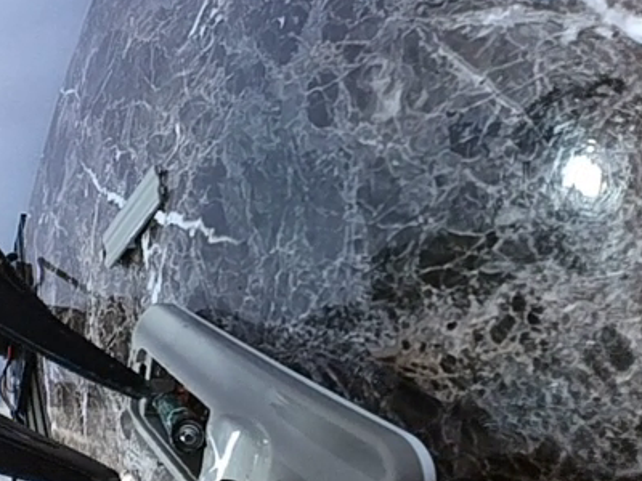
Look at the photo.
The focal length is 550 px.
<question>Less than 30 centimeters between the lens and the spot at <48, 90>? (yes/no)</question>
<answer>No.</answer>
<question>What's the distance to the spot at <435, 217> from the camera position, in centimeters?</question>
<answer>11 centimeters from the camera.</answer>
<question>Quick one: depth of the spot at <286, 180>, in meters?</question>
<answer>The camera is 0.16 meters from the spot at <286, 180>.</answer>
